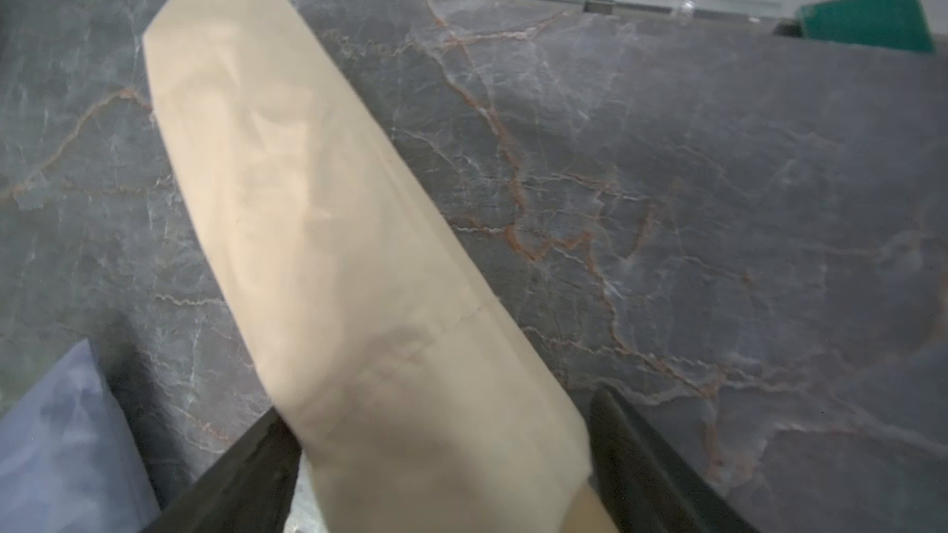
EE vertical move in image to aim at the cream sleeve at (325, 224): up
the cream sleeve at (325, 224) horizontal side vs hand: left
gripper advance to level with the cream sleeve at (325, 224): 1.0 cm
